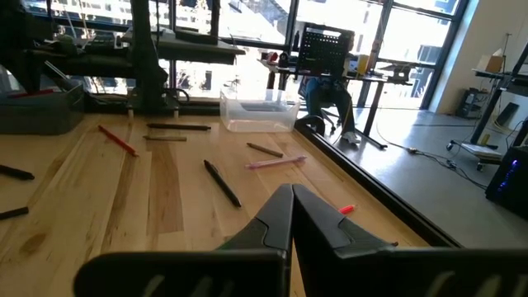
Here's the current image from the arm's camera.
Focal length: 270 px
Please report the left/right offset of the thin pink stick seen at (x=266, y=163) from the gripper.
=> 1.4 centimetres to the left
Along the approach axis, how far is the thin pink stick seen at (x=266, y=163) ahead of the jaws?
=> 38.4 centimetres
